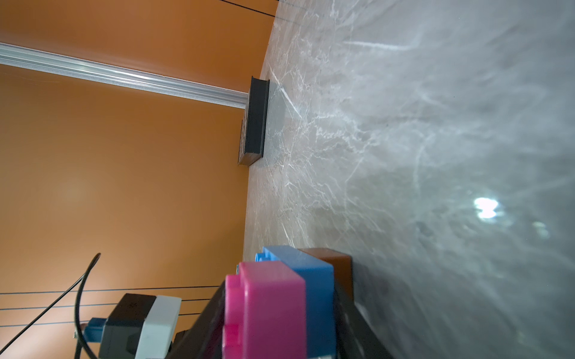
(1) Rebuilding this photo as paper cutout layers, should the orange brick near x=343, y=273 be placed behind the pink brick near x=267, y=310?
[A] yes
[B] no
Solution: [A]
(2) If depth keying removed only the more distant of the orange brick near x=343, y=273 and the pink brick near x=267, y=310, would the pink brick near x=267, y=310 stay in the picture?
[A] no
[B] yes
Solution: [B]
